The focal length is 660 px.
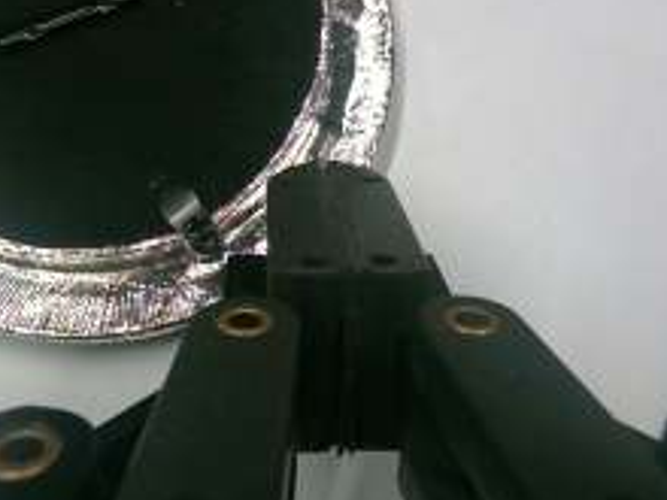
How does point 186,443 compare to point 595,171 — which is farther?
point 595,171

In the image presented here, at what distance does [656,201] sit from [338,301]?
7.2 cm

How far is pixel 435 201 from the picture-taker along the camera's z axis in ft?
0.391

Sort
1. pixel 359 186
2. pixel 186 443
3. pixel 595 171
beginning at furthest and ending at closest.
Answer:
pixel 595 171 → pixel 359 186 → pixel 186 443

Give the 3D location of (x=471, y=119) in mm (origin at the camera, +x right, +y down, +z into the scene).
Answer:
(26, -25, 127)

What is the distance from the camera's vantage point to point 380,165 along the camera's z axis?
12.2cm

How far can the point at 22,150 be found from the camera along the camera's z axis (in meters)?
0.115

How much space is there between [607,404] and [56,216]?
0.313 feet

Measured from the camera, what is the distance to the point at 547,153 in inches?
4.90

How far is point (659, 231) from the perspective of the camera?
119mm

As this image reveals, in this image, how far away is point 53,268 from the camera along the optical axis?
108 mm

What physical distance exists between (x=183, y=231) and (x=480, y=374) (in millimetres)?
55

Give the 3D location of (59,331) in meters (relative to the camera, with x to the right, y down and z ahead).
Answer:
(-0.045, 0.013, 0.104)

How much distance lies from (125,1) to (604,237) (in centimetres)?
9.7

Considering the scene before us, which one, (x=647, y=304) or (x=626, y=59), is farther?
(x=626, y=59)

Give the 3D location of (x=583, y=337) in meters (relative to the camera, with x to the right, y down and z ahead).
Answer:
(0.040, 0.014, 0.110)

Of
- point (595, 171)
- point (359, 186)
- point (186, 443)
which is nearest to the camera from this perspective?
point (186, 443)

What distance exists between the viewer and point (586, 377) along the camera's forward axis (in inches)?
4.22

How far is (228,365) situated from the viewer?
6.6 centimetres

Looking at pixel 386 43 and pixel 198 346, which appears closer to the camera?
pixel 198 346

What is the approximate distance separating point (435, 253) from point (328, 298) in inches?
1.61

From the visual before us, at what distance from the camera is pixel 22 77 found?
0.116 m
